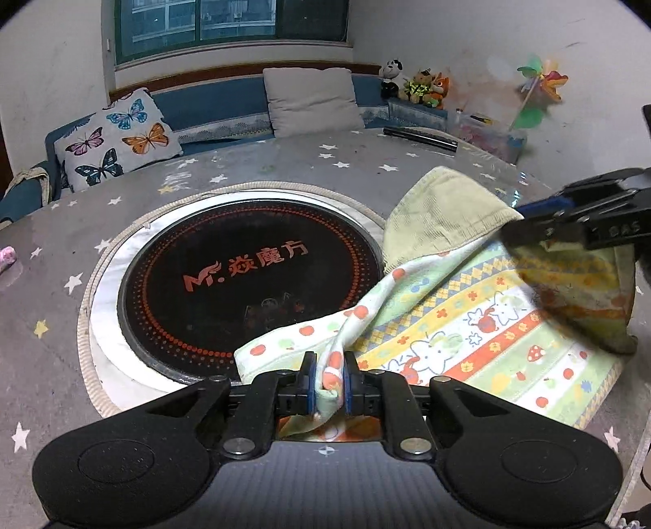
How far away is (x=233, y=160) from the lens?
430 mm

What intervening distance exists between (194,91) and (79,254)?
1.603 m

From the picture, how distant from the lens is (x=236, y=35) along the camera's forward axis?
5.858 feet

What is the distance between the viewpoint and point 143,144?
114.7 cm

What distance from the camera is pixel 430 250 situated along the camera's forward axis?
0.189 meters

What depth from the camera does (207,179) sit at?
0.376m

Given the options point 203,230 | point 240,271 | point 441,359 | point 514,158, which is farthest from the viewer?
point 514,158

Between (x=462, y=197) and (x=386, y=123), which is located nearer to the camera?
(x=462, y=197)

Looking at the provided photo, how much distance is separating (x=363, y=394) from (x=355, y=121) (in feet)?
6.459

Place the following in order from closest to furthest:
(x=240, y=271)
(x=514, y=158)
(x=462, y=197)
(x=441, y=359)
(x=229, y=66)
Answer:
(x=441, y=359)
(x=462, y=197)
(x=240, y=271)
(x=514, y=158)
(x=229, y=66)

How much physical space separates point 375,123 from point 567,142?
50.23 inches

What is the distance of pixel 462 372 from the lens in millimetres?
156

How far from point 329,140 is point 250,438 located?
54.6cm

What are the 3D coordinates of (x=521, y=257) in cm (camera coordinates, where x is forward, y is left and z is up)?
(18.8, -14.1, 2.1)

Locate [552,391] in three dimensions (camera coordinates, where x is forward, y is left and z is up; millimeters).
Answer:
(140, -138, -65)

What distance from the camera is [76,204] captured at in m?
0.337

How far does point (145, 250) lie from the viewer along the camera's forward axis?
261mm

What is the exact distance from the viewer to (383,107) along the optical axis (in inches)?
74.80

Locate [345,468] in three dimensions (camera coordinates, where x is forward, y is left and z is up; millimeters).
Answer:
(54, -3, -38)

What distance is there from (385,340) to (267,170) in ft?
1.056

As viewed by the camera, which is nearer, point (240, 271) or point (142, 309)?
point (142, 309)

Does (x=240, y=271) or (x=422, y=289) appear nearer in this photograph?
(x=422, y=289)

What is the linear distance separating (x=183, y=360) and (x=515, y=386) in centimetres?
20.9
